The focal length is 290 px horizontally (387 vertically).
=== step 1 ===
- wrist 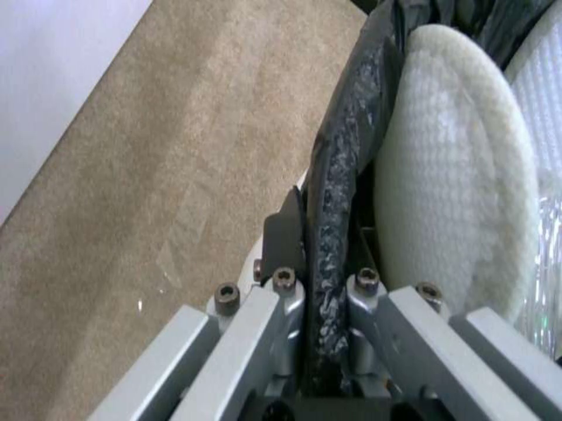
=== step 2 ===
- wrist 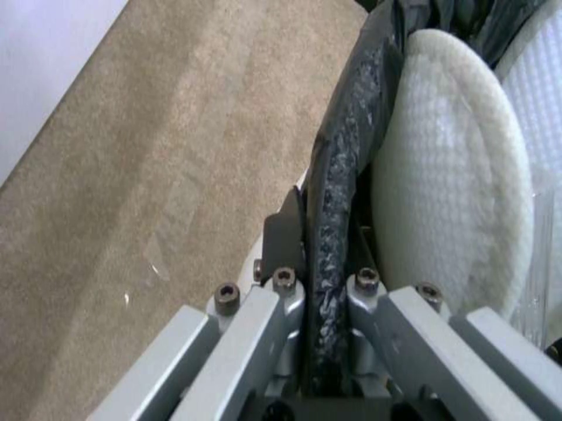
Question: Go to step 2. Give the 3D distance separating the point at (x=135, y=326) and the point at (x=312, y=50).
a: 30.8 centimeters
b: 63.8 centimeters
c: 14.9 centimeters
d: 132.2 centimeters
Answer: b: 63.8 centimeters

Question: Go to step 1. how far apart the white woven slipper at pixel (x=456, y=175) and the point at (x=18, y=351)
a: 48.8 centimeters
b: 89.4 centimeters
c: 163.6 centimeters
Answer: a: 48.8 centimeters

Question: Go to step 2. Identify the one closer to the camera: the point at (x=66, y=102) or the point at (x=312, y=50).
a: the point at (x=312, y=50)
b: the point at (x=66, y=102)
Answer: b: the point at (x=66, y=102)

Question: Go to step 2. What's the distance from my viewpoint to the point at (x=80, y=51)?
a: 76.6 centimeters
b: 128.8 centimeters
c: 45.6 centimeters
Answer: c: 45.6 centimeters

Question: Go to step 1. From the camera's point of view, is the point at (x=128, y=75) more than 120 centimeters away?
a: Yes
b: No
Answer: b: No

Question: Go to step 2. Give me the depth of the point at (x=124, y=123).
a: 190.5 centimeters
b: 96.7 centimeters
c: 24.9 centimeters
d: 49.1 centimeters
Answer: d: 49.1 centimeters

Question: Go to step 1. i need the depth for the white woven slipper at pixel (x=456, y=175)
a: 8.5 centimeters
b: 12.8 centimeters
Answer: b: 12.8 centimeters

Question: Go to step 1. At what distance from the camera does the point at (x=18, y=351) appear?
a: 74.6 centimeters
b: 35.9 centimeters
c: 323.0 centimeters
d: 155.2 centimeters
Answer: b: 35.9 centimeters

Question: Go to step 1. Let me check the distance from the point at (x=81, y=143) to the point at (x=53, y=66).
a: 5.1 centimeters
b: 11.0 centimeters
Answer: b: 11.0 centimeters

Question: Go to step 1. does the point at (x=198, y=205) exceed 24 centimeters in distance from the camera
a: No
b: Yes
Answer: b: Yes

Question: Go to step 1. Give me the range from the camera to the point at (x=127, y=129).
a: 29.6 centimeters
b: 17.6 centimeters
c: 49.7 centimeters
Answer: c: 49.7 centimeters

